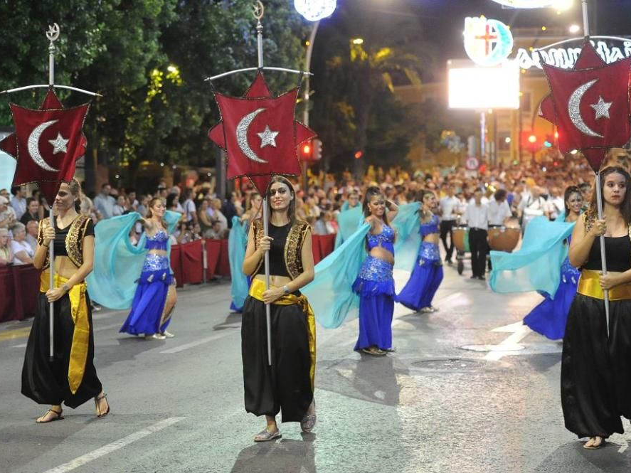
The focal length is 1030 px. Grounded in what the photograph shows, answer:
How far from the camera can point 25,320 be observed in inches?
625

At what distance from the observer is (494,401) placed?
8.71 metres

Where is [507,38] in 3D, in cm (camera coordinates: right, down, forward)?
(668, -688, 3603)

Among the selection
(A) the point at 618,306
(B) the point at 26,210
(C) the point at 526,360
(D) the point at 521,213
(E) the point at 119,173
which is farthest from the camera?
(E) the point at 119,173

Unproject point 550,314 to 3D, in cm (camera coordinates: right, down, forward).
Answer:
(274, 91, 1211)

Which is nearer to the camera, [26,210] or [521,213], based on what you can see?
[26,210]

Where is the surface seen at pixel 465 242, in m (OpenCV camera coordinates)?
(3.20, 0.14, 22.09)

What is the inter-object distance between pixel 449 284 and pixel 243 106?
487 inches

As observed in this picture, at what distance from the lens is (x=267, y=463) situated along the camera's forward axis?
683 cm

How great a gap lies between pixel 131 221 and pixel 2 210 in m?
4.62

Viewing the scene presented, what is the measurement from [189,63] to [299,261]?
22.6 m

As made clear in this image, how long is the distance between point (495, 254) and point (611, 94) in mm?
4990

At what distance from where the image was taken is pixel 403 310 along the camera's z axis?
52.4 feet

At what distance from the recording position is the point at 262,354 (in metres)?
7.49

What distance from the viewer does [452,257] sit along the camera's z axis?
26.7 metres

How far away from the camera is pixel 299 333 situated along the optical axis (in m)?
7.53

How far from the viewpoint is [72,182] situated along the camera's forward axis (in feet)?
28.6

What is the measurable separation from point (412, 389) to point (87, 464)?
3.49 meters

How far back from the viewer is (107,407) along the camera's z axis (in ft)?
27.7

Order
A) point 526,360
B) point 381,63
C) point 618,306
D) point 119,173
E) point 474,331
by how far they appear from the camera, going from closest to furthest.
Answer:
point 618,306 < point 526,360 < point 474,331 < point 119,173 < point 381,63

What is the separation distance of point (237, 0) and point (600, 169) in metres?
23.5

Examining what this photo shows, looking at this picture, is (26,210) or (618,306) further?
(26,210)

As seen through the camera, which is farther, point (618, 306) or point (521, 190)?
point (521, 190)
